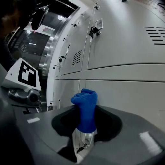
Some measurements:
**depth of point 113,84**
about 8.8 centimetres

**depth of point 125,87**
about 7.0 centimetres

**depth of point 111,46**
about 9.5 centimetres

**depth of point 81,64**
about 18.1 centimetres

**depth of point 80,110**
about 8.7 centimetres

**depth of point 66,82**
about 27.1 centimetres

